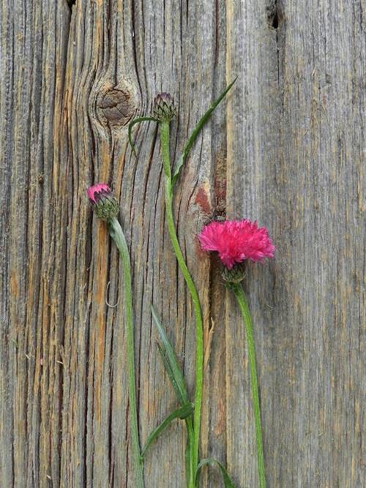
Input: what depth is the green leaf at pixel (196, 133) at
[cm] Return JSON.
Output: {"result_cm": 40.5}
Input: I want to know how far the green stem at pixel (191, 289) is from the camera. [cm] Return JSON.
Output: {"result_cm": 39.7}
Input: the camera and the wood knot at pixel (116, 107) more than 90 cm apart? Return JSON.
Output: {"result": false}
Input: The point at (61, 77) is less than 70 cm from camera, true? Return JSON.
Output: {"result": true}
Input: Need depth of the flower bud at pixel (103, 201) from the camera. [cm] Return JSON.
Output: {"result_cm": 40.3}
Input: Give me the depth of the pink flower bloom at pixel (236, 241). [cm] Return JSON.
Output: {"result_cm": 38.2}
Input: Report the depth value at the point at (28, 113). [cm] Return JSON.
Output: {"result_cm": 41.9}
